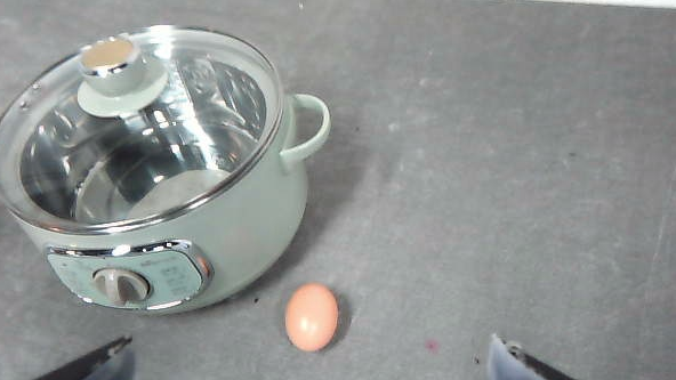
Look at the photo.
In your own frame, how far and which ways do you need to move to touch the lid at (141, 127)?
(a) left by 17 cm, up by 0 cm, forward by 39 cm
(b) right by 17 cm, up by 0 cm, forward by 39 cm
a
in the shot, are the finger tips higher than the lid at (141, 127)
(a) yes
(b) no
b
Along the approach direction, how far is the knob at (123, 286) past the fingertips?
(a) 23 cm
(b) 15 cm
a
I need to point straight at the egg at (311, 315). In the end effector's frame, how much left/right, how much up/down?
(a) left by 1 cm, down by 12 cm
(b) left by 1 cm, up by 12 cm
a
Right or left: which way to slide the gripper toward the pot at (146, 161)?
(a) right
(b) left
b
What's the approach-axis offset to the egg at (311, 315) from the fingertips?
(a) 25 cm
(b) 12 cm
a
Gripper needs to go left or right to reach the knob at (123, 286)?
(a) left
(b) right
a
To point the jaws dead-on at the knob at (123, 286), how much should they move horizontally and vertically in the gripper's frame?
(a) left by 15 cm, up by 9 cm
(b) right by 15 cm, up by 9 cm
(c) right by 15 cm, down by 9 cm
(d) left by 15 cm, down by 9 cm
d
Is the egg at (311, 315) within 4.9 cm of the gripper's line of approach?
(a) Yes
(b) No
b
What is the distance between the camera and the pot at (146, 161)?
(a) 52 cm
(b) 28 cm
a
